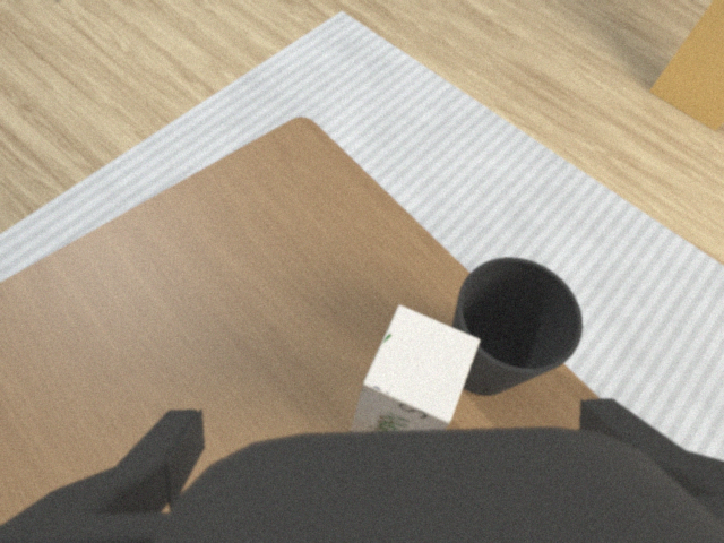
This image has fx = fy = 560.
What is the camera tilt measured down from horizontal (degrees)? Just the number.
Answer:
61
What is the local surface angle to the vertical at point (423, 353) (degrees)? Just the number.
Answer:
90
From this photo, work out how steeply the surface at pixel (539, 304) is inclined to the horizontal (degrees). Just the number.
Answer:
82
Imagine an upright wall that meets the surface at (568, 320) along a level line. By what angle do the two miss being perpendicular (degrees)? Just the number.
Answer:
82
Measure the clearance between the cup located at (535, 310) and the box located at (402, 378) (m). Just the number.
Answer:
0.011
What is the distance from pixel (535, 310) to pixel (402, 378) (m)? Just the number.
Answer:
0.156
